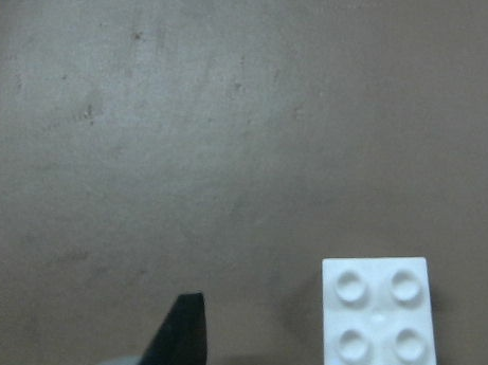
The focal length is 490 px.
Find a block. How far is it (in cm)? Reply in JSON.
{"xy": [378, 323], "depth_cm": 14.3}
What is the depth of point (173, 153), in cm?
18.6
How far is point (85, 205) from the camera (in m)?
0.178
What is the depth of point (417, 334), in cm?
14.0
